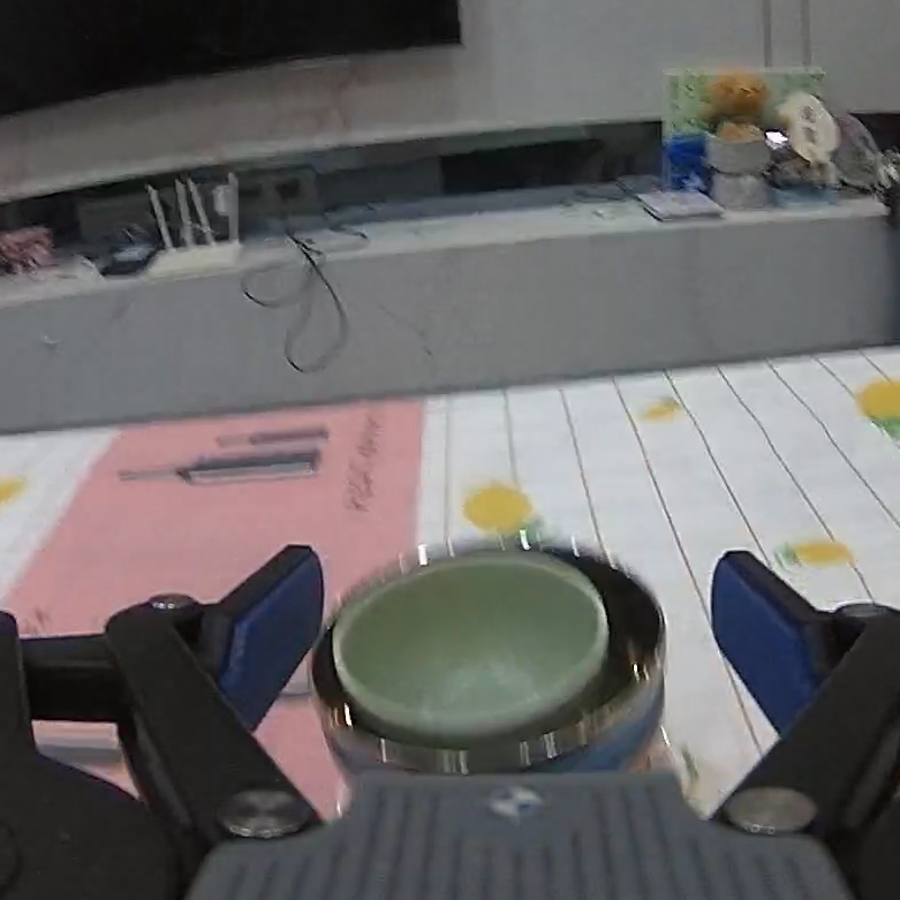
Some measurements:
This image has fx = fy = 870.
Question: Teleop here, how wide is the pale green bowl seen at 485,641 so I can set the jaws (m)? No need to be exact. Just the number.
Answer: 0.10

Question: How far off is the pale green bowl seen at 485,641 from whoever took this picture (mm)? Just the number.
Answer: 312

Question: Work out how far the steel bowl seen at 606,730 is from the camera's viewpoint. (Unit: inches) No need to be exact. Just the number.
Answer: 10

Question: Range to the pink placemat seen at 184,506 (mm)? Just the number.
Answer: 626

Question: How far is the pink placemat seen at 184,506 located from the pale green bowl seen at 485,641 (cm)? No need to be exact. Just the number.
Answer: 40

